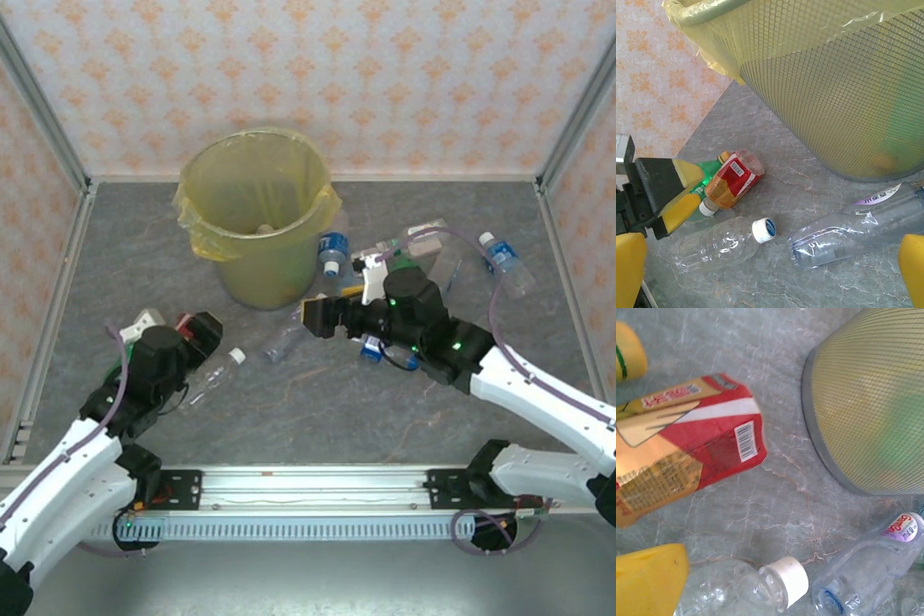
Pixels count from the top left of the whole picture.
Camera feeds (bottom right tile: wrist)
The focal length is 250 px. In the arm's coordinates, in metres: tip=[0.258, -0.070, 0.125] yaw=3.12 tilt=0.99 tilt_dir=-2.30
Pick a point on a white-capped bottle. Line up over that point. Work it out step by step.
White-capped bottle: at (757, 586)
Where the gripper would land: (694, 541)
Error right in the image ~ 0.033 m
Error up in the image ~ -0.029 m
Image right, in the arm's axes = (cos(yaw), sin(yaw)) = (cos(3.12), sin(3.12)) = (-1.000, 0.022)
Image up, in the arm's axes = (-sin(yaw), cos(yaw)) = (-0.022, -1.000)
Move = error right * image right + error up * image up = 0.033 * (-1.000, 0.022) + (-0.029) * (-0.022, -1.000) = (-0.032, 0.030) m
New position = tip + move = (0.258, -0.070) + (-0.032, 0.030) = (0.226, -0.040) m
Length of the move = sqrt((-0.032)**2 + 0.030**2) = 0.044 m
Already lined up (within 0.02 m)? 0.044 >= 0.02, so no
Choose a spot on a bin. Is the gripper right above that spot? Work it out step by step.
Bin: at (911, 404)
Where the gripper would land: (694, 541)
Error right in the image ~ 0.104 m
Error up in the image ~ 0.095 m
Image right, in the arm's axes = (cos(yaw), sin(yaw)) = (cos(3.12), sin(3.12)) = (-1.000, 0.022)
Image up, in the arm's axes = (-sin(yaw), cos(yaw)) = (-0.022, -1.000)
Move = error right * image right + error up * image up = 0.104 * (-1.000, 0.022) + 0.095 * (-0.022, -1.000) = (-0.106, -0.093) m
New position = tip + move = (0.258, -0.070) + (-0.106, -0.093) = (0.152, -0.163) m
Length of the move = sqrt((-0.106)**2 + (-0.093)**2) = 0.141 m
Lined up (within 0.02 m)? 0.141 >= 0.02, so no
